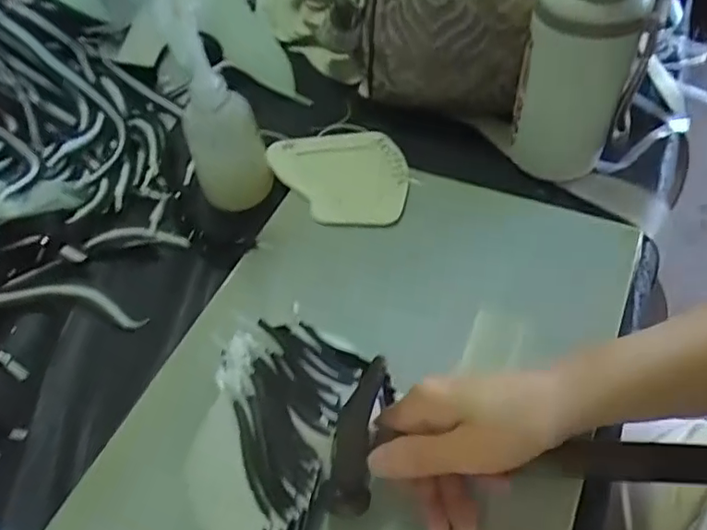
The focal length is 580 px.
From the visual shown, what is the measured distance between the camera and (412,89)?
605mm

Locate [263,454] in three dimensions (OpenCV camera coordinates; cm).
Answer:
(-5.2, 11.0, 33.7)

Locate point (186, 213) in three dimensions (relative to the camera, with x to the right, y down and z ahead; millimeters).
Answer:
(-156, -48, 545)

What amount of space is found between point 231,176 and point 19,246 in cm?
18.3

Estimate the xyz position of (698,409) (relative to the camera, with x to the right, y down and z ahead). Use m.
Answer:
(0.208, 0.087, 0.351)

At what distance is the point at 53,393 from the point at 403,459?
273mm

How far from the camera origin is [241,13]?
2.093 ft

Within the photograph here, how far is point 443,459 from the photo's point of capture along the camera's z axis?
0.313m

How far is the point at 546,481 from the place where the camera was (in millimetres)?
345

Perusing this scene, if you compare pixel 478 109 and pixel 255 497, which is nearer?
pixel 255 497

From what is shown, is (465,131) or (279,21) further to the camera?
(279,21)

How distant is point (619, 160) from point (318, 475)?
0.395 metres

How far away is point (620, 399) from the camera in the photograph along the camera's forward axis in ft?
1.071

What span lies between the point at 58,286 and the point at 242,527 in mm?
266

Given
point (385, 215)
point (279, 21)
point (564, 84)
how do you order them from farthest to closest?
1. point (279, 21)
2. point (564, 84)
3. point (385, 215)

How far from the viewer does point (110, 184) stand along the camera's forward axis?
546 millimetres

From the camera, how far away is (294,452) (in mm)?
344

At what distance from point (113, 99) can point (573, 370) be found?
0.509 metres

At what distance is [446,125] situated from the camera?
1.973ft

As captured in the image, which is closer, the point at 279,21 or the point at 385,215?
the point at 385,215

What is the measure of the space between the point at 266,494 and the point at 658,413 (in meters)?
0.235

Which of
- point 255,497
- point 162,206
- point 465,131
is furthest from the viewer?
point 465,131

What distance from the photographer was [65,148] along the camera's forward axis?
0.540m
